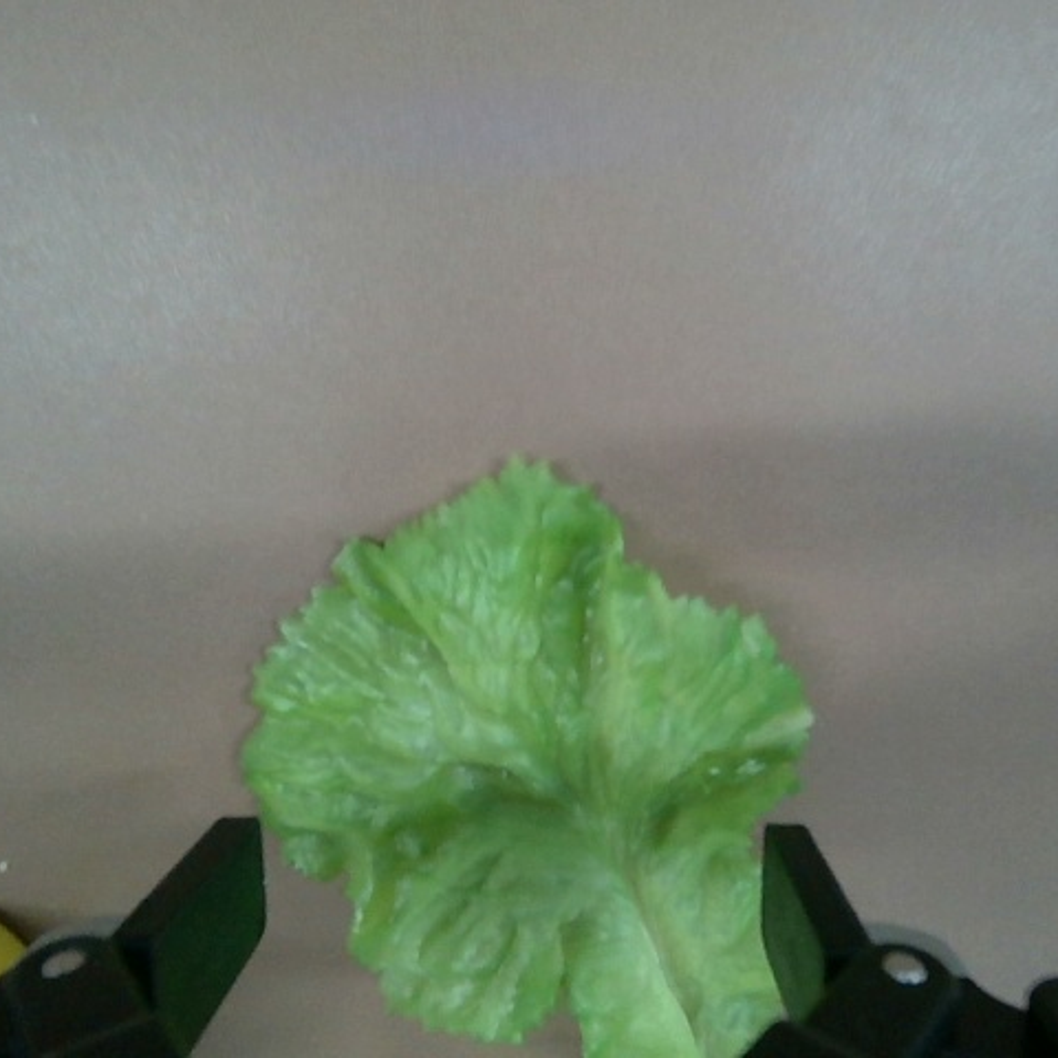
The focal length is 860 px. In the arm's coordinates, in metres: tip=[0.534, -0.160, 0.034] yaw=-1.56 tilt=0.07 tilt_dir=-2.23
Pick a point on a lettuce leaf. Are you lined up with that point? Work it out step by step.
Lettuce leaf: at (534, 750)
Going straight down, the gripper lands at: (520, 779)
Gap right in the picture: about 0.004 m
Gap up in the picture: about 0.007 m
Picture right, in the arm's axes = (cos(yaw), sin(yaw)) = (cos(-1.56), sin(-1.56)) = (0.011, -1.000)
Picture up, in the arm's axes = (-sin(yaw), cos(yaw)) = (1.000, 0.011)
Move = gap right * picture right + gap up * picture up = 0.004 * (0.011, -1.000) + 0.007 * (1.000, 0.011) = (0.007, -0.004) m
New position = tip + move = (0.534, -0.160) + (0.007, -0.004) = (0.541, -0.164) m
Length of the move = sqrt(0.007^2 + (-0.004)^2) = 0.008 m
Lined up (within 0.02 m)? 0.008 < 0.02, so yes
